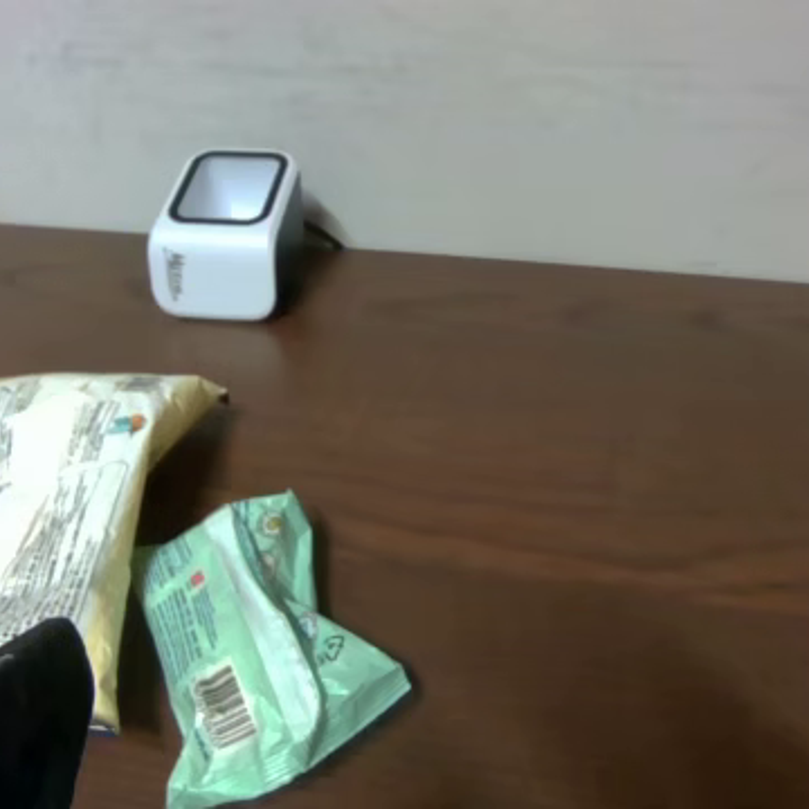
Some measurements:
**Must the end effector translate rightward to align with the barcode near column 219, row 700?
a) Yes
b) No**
b

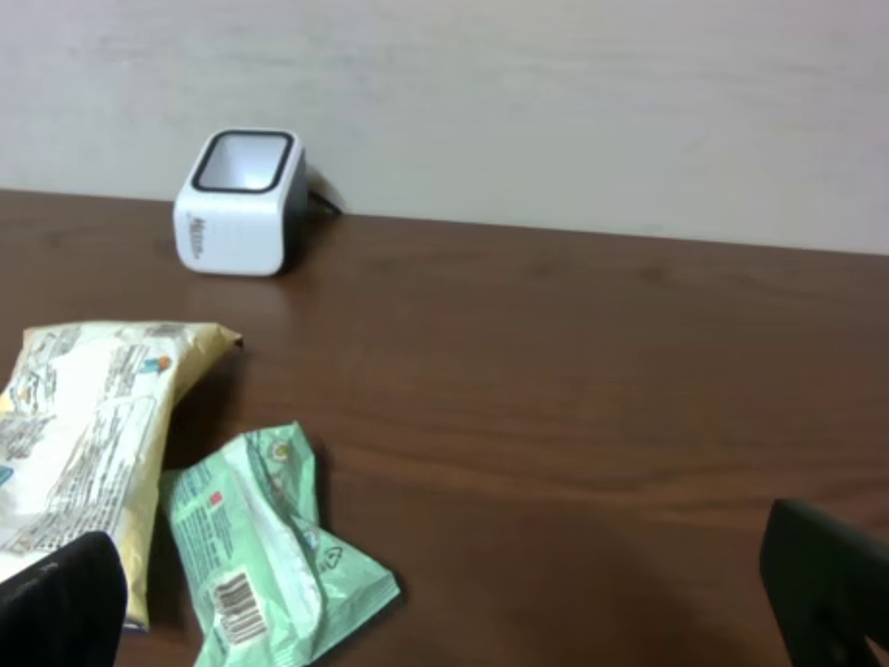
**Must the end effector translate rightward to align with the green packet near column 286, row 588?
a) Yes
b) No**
b

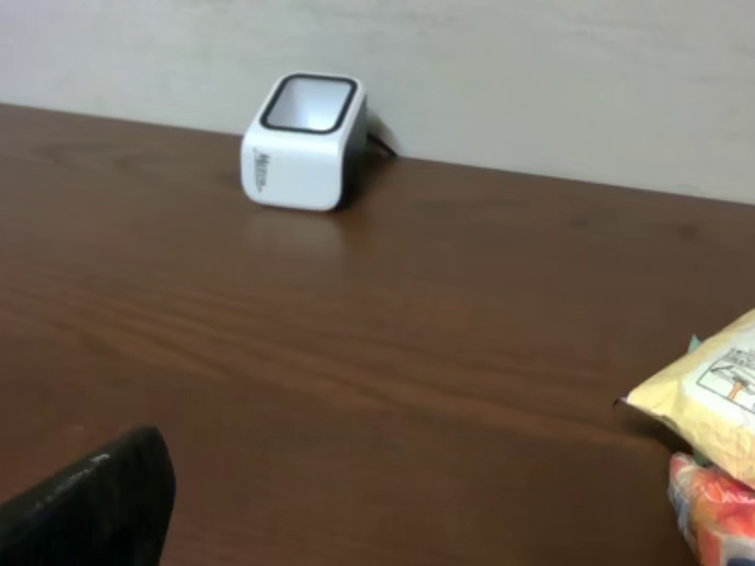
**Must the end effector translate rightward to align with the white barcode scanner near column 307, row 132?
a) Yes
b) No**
b

